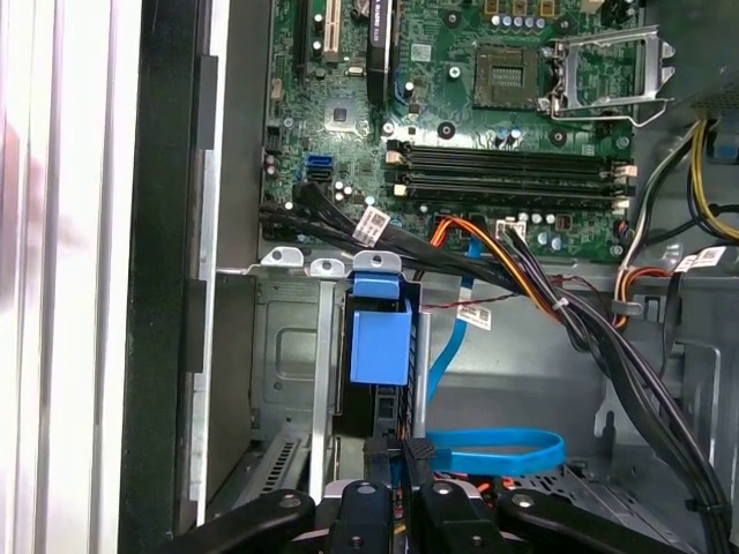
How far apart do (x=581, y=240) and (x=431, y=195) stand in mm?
109

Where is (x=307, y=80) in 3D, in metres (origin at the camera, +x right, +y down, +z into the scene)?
(-0.040, -0.137, 0.307)

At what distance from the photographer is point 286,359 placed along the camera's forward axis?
32.1 centimetres

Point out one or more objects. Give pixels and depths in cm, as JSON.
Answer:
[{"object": "motherboard", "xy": [463, 105], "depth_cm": 30.7}]

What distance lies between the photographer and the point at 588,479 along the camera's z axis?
31.4 cm

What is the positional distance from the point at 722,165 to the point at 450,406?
255 millimetres

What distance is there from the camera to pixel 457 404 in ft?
1.08

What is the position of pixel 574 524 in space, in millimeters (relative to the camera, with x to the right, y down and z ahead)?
(47, 54, 102)

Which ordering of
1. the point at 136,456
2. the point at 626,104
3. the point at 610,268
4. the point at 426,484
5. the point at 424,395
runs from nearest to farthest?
the point at 426,484
the point at 136,456
the point at 424,395
the point at 626,104
the point at 610,268

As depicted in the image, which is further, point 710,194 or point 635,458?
point 710,194

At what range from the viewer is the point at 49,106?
1.073 feet

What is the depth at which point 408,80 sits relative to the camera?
1.007 feet

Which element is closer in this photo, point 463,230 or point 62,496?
point 463,230

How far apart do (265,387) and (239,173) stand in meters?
0.15

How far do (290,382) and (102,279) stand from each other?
15.5 cm

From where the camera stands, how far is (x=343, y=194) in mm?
305

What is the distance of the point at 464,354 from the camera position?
1.078 feet

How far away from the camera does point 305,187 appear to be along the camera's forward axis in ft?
0.86
